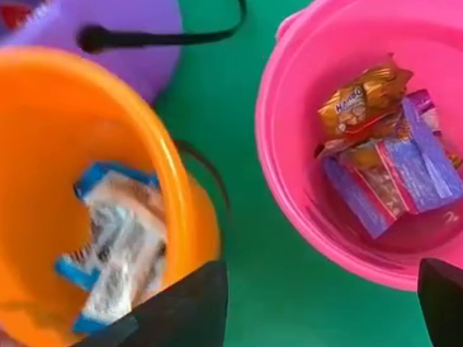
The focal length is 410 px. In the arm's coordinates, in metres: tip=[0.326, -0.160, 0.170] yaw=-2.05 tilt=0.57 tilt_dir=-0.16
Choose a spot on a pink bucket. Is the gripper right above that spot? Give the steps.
Pink bucket: pixel (450, 117)
Spot straight below the gripper: (358, 281)
Offset right in the image ≈ 0.063 m
Offset up in the image ≈ 0.105 m
Image right, in the arm's axes = (cos(yaw), sin(yaw)) = (cos(-2.05), sin(-2.05)) = (-0.461, -0.887)
Image up, in the arm's axes = (-sin(yaw), cos(yaw)) = (0.887, -0.461)
Move = offset right · image right + offset up · image up = 0.063 · (-0.461, -0.887) + 0.105 · (0.887, -0.461) = (0.064, -0.104) m
Goal = tip + move = (0.326, -0.160) + (0.064, -0.104) = (0.390, -0.264) m
Distance to move = √(0.064² + (-0.104)²) = 0.122 m
Lined up (within 0.02 m)? 0.122 ≥ 0.02, so no
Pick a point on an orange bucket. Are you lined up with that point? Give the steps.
Orange bucket: pixel (5, 194)
Spot straight below the gripper: (358, 281)
Offset right in the image ≈ -0.203 m
Offset up in the image ≈ 0.050 m
Image right, in the arm's axes = (cos(yaw), sin(yaw)) = (cos(-2.05), sin(-2.05)) = (-0.461, -0.887)
Image up, in the arm's axes = (-sin(yaw), cos(yaw)) = (0.887, -0.461)
Move = offset right · image right + offset up · image up = -0.203 · (-0.461, -0.887) + 0.050 · (0.887, -0.461) = (0.138, 0.157) m
Goal = tip + move = (0.326, -0.160) + (0.138, 0.157) = (0.464, -0.003) m
Distance to move = √(0.138² + 0.157²) = 0.209 m
Lined up (within 0.02 m)? 0.209 ≥ 0.02, so no
